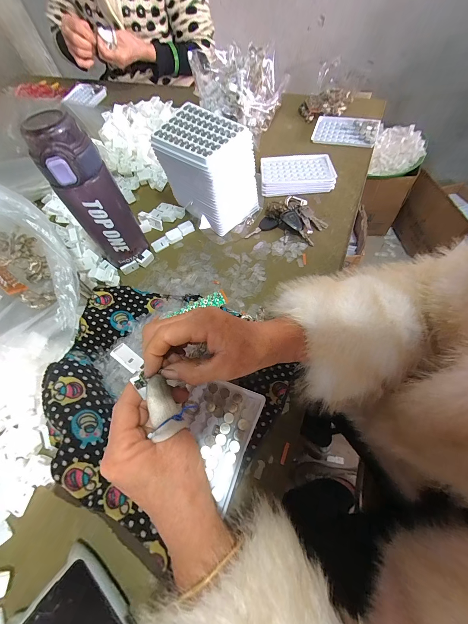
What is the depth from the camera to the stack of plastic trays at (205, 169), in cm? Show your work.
Edge pixels: (169, 119), (257, 211)
Physical span across the line of sight ≈ 20.8 cm
Apparent span = √((257 - 169)² + (211 - 119)²) = 127 px
Focal length ≈ 260 px
Distance = focal length · physical span / apparent span = 260 · 20.8 / 127 = 42.6 cm
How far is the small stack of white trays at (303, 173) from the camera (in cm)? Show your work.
Edge pixels: (260, 178), (336, 172)
Physical span across the line of sight ≈ 14.3 cm
Apparent span = √((336 - 260)² + (178 - 172)²) = 76 px
Distance = focal length · physical span / apparent span = 260 · 14.3 / 76 = 48.9 cm
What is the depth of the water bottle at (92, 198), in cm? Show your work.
Edge pixels: (37, 113), (135, 260)
Physical span across the line of sight ≈ 24.0 cm
Apparent span = √((135 - 37)² + (260 - 113)²) = 177 px
Distance = focal length · physical span / apparent span = 260 · 24.0 / 177 = 35.3 cm
